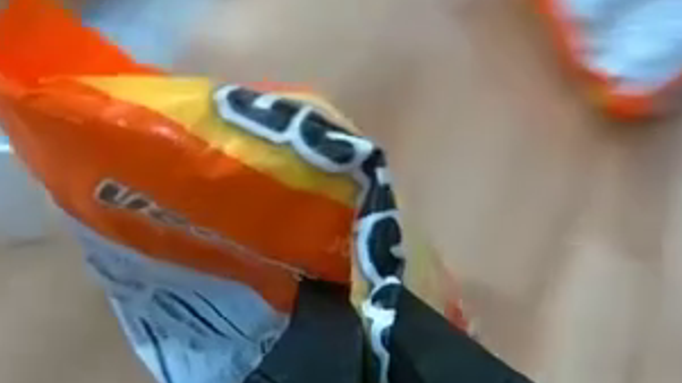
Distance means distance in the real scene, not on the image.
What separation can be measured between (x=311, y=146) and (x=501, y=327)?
0.213m

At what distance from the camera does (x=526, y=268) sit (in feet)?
0.999

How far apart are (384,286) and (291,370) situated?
21mm

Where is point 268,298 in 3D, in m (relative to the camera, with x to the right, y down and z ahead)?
(-0.011, 0.016, 0.110)

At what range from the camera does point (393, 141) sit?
31.2cm

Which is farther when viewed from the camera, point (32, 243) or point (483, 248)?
point (483, 248)

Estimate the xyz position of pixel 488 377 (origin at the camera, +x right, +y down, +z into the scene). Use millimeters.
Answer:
(15, 19, 75)

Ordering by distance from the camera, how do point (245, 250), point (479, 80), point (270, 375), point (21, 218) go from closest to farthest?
1. point (270, 375)
2. point (245, 250)
3. point (21, 218)
4. point (479, 80)

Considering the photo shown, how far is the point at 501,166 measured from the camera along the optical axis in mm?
325

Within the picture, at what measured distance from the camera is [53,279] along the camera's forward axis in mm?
241

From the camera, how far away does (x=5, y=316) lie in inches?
9.08

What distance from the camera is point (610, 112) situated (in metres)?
0.340

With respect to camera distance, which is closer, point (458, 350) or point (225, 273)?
point (458, 350)

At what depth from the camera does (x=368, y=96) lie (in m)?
0.319

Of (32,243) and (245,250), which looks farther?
(32,243)

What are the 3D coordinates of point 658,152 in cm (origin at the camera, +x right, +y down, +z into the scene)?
(15.2, -1.9, 35.9)

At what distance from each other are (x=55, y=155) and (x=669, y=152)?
328 mm

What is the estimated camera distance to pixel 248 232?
0.100 metres

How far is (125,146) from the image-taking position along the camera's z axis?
0.097m

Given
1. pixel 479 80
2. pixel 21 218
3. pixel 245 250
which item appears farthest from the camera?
pixel 479 80

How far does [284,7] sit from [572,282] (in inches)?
6.73

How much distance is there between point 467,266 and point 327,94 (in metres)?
0.092

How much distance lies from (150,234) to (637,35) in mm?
302
